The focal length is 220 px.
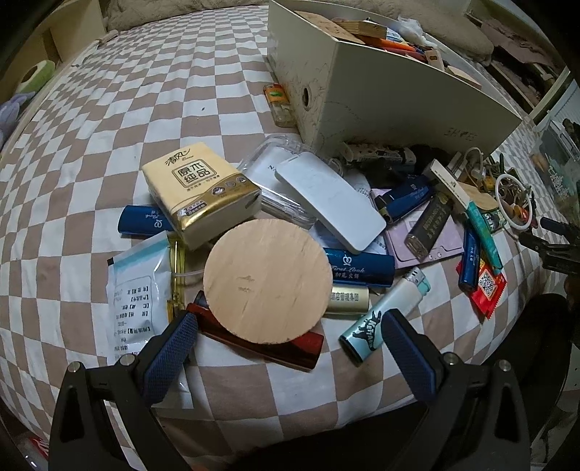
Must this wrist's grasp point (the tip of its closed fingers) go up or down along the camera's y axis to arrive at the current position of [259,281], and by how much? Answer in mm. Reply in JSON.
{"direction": "up", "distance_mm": 20}

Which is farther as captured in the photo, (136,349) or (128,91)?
(128,91)

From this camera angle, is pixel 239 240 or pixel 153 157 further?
pixel 153 157

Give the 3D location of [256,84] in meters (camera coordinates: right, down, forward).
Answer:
(-0.039, -0.205, 0.222)

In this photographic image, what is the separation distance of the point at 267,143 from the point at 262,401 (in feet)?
0.631

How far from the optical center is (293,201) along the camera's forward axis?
0.497 feet

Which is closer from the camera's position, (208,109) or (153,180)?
(153,180)

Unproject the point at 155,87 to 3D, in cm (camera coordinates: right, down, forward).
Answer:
(-18.1, -22.0, 20.5)

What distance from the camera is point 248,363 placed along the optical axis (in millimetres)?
116

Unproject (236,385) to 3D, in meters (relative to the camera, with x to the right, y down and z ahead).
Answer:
(-0.030, 0.080, 0.110)

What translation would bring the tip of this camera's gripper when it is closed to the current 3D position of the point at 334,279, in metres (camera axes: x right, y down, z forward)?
(0.029, -0.015, 0.005)

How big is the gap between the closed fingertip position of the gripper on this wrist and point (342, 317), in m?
0.037

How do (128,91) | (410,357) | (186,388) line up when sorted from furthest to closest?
1. (128,91)
2. (186,388)
3. (410,357)

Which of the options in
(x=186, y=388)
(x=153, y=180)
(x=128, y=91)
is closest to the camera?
(x=186, y=388)

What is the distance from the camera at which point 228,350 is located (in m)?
0.116

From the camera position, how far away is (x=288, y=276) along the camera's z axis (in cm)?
10.0

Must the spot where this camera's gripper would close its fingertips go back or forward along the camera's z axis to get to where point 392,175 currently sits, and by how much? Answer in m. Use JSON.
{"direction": "forward", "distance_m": 0.026}

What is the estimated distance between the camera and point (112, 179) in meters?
0.144

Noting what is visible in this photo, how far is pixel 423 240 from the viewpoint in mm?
142

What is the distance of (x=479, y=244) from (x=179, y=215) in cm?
25.4

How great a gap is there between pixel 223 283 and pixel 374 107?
16.2 centimetres

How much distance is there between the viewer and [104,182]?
0.466ft

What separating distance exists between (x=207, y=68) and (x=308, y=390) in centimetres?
39.2

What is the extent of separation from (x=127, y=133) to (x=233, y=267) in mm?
205

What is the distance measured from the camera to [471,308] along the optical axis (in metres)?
0.147

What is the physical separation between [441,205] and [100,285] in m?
0.278

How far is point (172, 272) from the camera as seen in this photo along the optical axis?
113 mm
